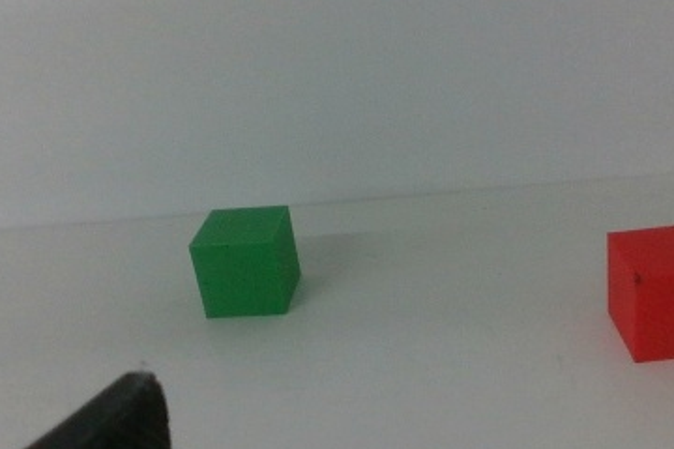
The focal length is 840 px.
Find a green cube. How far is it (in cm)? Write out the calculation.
Location: (242, 246)
Endpoints: (240, 208), (248, 314)
Span in pixels = √((248 - 240)² + (314 - 208)²) = 106 px
Real span ≈ 6.8 cm
Depth = focal length · real span / span in pixels = 840 · 6.8 / 106 = 53.9 cm
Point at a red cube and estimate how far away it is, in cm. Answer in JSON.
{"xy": [671, 268], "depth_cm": 41.5}
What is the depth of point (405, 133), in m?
0.638
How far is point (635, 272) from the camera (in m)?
0.419
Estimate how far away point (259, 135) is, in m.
0.644
